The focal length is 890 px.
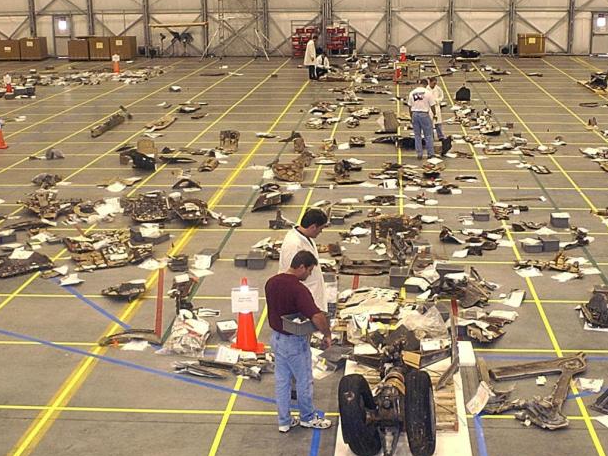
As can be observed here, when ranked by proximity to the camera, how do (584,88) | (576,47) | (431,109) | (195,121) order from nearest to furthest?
(431,109)
(195,121)
(584,88)
(576,47)

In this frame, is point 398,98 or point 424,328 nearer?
point 424,328

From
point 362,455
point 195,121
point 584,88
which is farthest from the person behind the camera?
point 584,88

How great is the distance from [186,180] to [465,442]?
41.4ft

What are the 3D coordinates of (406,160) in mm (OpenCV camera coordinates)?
(2560, -1682, 22080)

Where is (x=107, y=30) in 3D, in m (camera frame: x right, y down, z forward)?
(-9.90, -9.97, 45.67)

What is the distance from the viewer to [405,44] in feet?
145

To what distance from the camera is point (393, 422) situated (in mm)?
8328

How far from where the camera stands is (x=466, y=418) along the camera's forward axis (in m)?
9.29

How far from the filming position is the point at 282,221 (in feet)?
54.4

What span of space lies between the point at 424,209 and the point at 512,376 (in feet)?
25.2

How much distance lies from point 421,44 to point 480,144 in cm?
2162

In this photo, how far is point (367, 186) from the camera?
19.4m

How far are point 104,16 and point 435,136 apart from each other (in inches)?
1089

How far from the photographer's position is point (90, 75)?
39189mm

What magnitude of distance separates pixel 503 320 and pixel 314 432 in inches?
150

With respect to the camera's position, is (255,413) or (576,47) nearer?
(255,413)

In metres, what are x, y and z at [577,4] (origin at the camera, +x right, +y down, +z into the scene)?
(13.30, -10.87, 42.84)

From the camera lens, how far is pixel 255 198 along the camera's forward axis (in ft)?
61.9

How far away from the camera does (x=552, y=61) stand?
42.0 m

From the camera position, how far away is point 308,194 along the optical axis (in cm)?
1903

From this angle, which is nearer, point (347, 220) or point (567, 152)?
point (347, 220)

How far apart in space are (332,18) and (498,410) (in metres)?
36.7
